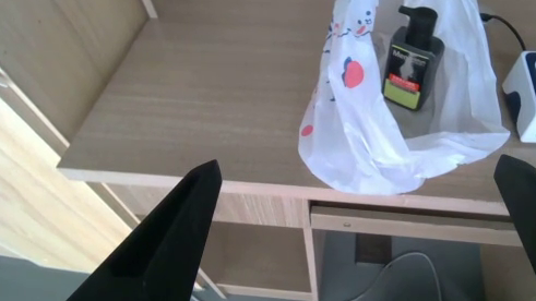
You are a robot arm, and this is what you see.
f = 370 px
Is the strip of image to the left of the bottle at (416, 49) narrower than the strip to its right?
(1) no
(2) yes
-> (1)
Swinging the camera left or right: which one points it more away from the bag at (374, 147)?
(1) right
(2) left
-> (2)
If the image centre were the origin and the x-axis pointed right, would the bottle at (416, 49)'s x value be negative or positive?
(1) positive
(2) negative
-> (1)
